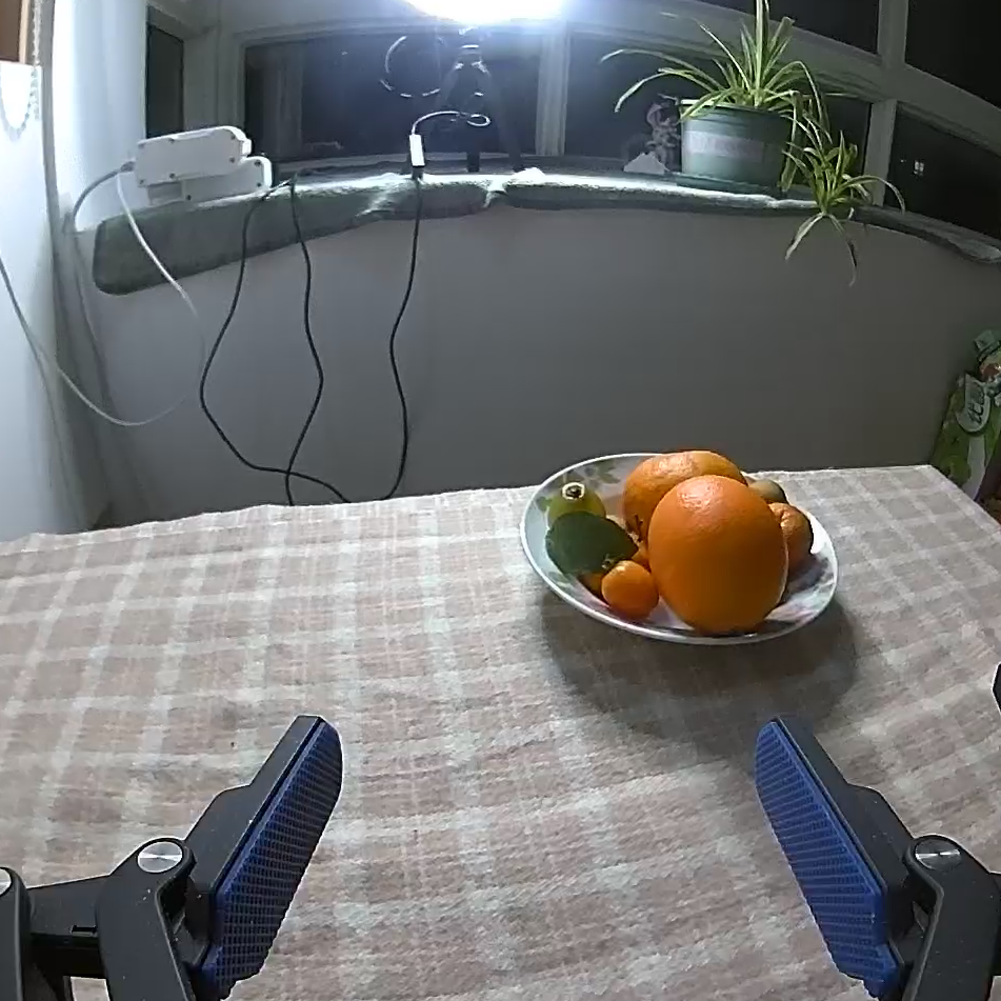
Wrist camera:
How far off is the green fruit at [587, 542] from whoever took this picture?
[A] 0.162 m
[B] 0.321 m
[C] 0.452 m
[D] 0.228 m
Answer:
B
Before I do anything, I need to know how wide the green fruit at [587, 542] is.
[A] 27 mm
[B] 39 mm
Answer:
B
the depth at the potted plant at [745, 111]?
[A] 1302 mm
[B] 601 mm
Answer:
B
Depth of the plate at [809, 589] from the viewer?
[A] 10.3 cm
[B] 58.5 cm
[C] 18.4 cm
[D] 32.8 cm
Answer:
D
